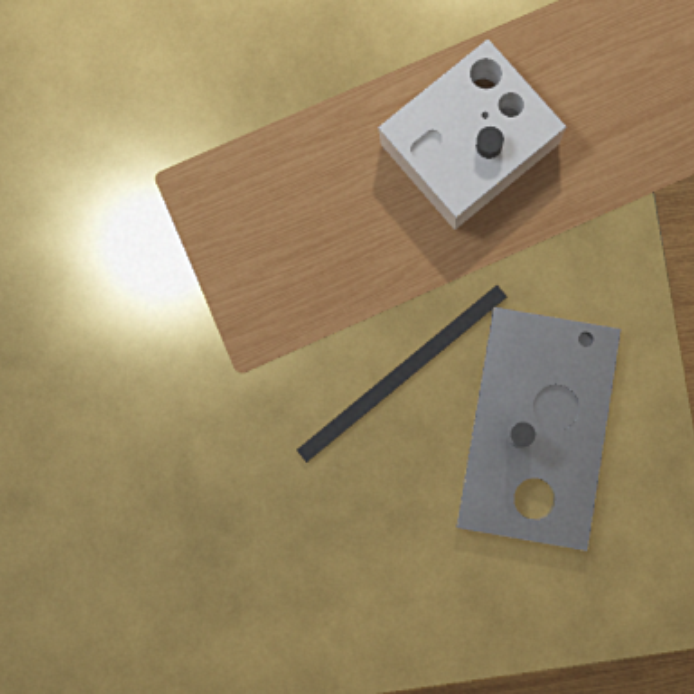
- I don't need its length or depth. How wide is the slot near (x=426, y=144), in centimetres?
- Roughly 1.7 cm
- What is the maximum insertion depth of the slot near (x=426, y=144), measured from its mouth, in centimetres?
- Roughly 0.6 cm
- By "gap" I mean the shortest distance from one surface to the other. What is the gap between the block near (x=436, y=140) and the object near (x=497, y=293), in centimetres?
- Roughly 6.3 cm
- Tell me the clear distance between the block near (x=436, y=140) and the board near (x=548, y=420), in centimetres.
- Roughly 8.0 cm
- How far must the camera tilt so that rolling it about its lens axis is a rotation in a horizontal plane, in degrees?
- Roughly 9°
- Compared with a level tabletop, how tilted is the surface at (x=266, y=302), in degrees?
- Roughly 0°
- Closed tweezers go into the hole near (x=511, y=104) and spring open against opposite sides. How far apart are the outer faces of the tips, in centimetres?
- Roughly 2.3 cm
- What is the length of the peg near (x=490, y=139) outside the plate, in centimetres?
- Roughly 1.7 cm
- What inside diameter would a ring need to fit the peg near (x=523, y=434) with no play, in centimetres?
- Roughly 2.1 cm
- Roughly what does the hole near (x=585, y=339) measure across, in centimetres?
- Roughly 1.4 cm
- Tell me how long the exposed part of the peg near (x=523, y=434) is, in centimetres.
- Roughly 4.0 cm
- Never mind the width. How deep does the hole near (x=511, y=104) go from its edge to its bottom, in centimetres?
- Roughly 3.5 cm
